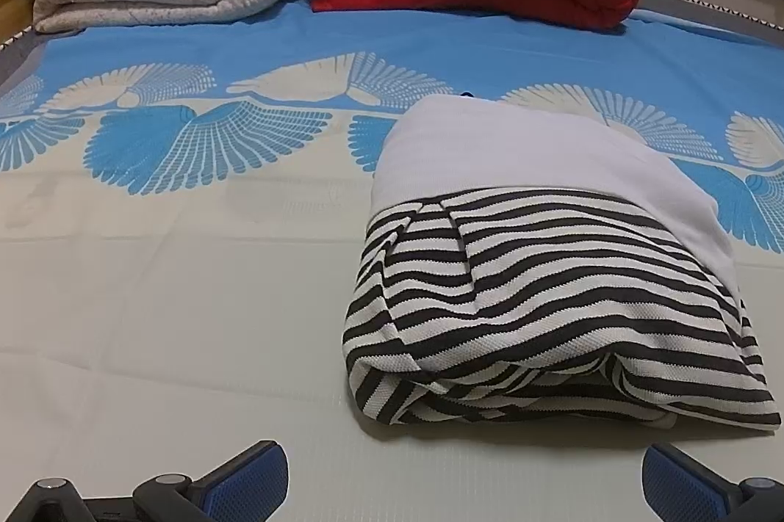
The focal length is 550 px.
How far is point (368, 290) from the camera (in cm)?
28.8
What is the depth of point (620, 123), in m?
0.609
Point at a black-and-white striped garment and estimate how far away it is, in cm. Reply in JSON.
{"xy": [496, 303], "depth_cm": 26.7}
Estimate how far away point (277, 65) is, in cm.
61.6
